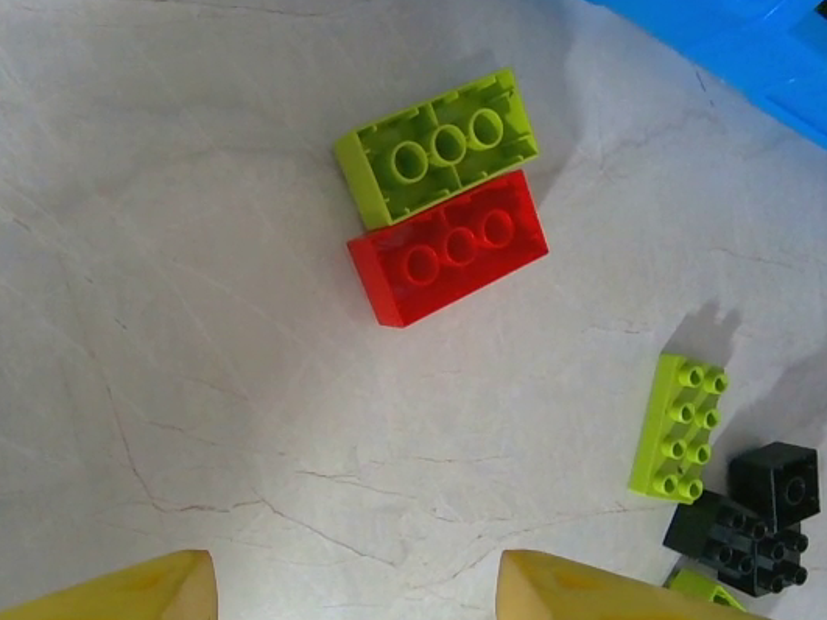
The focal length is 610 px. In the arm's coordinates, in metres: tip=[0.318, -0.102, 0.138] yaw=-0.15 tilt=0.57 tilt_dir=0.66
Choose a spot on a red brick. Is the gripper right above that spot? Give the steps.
Red brick: at (450, 250)
Where the gripper would land: (208, 442)
Gap right in the picture ≈ 0.078 m
Gap up in the picture ≈ 0.063 m
Picture right, in the arm's axes = (cos(yaw), sin(yaw)) = (cos(-0.15), sin(-0.15)) = (0.989, -0.149)
Picture up, in the arm's axes = (-sin(yaw), cos(yaw)) = (0.149, 0.989)
Move = gap right · picture right + gap up · picture up = 0.078 · (0.989, -0.149) + 0.063 · (0.149, 0.989) = (0.087, 0.051) m
Goal = tip + move = (0.318, -0.102) + (0.087, 0.051) = (0.405, -0.051) m
Length of the move = √(0.087² + 0.051²) = 0.101 m
Lined up (within 0.02 m)? 0.101 ≥ 0.02, so no
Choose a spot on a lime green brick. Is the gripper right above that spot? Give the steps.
Lime green brick: at (430, 145)
Where the gripper would land: (208, 442)
Gap right in the picture ≈ 0.068 m
Gap up in the picture ≈ 0.096 m
Picture right, in the arm's axes = (cos(yaw), sin(yaw)) = (cos(-0.15), sin(-0.15)) = (0.989, -0.149)
Picture up, in the arm's axes = (-sin(yaw), cos(yaw)) = (0.149, 0.989)
Move = gap right · picture right + gap up · picture up = 0.068 · (0.989, -0.149) + 0.096 · (0.149, 0.989) = (0.082, 0.085) m
Goal = tip + move = (0.318, -0.102) + (0.082, 0.085) = (0.400, -0.017) m
Length of the move = √(0.082² + 0.085²) = 0.118 m
Lined up (within 0.02 m)? 0.118 ≥ 0.02, so no
